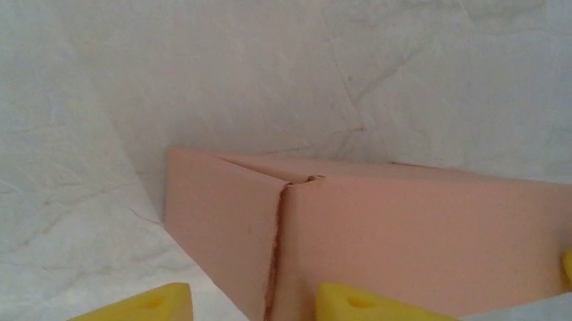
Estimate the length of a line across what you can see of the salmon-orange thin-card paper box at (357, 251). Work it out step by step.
True span ≈ 15.6 cm
Opposite edges: (174, 238), (561, 266)
Apparent span = √((561 − 174)² + (266 − 238)²) = 388 px
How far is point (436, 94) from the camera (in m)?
0.260
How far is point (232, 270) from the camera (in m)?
0.119
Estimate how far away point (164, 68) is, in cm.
17.6
